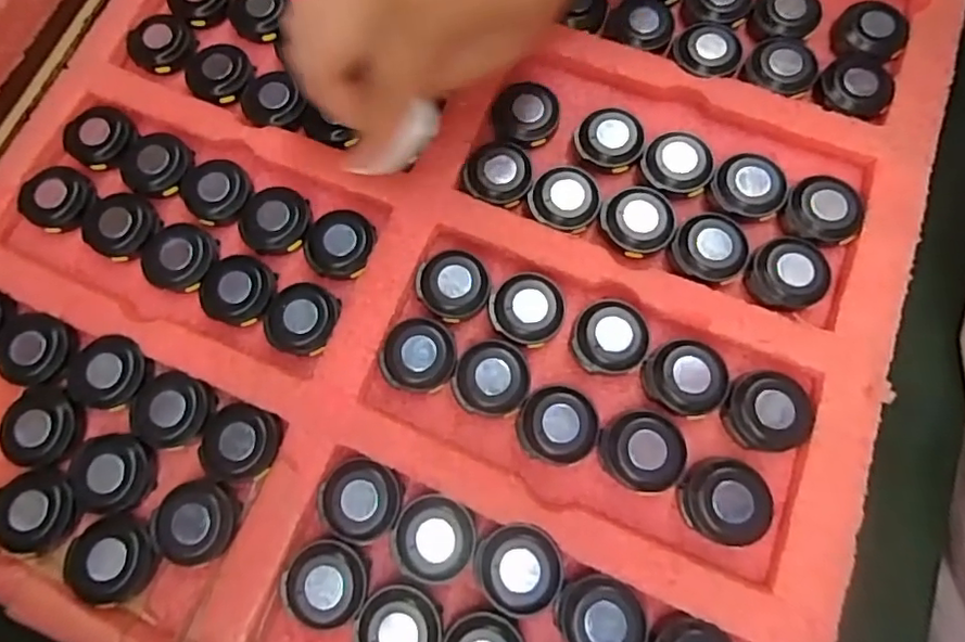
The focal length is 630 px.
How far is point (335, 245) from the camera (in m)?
0.27
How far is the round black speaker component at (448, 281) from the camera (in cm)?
26.2
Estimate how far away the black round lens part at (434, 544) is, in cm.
23.1
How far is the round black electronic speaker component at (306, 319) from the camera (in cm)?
26.3
